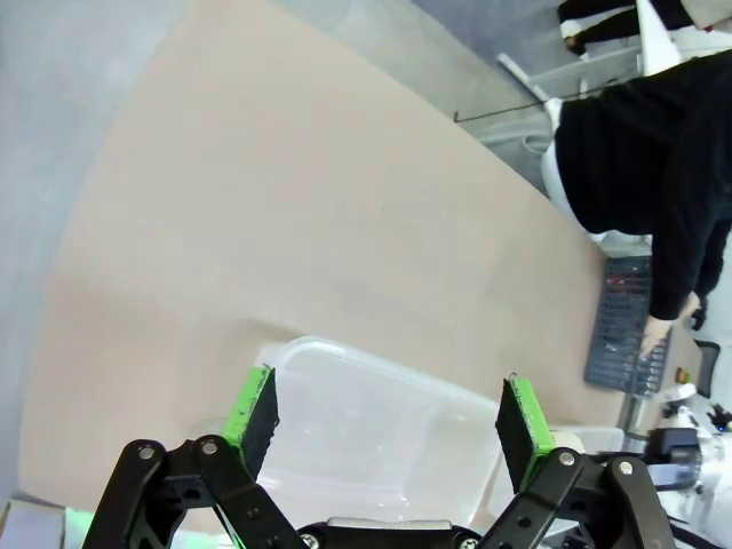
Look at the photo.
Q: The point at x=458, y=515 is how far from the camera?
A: around 600 mm
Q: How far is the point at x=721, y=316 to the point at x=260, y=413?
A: around 3410 mm
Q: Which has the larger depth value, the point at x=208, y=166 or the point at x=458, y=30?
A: the point at x=458, y=30
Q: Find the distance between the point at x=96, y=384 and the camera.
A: around 335 mm
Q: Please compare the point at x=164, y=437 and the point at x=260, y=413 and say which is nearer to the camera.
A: the point at x=260, y=413
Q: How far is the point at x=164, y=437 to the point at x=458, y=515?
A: around 483 mm
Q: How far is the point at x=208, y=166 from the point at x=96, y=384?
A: around 246 mm
